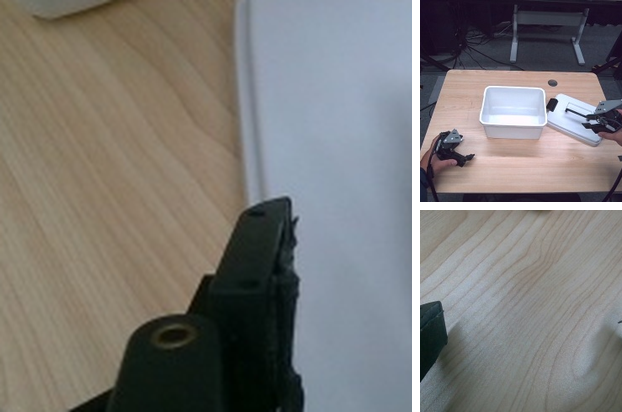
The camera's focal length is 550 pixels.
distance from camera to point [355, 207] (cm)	19.0
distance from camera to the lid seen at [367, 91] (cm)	20.6
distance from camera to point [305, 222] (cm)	18.9
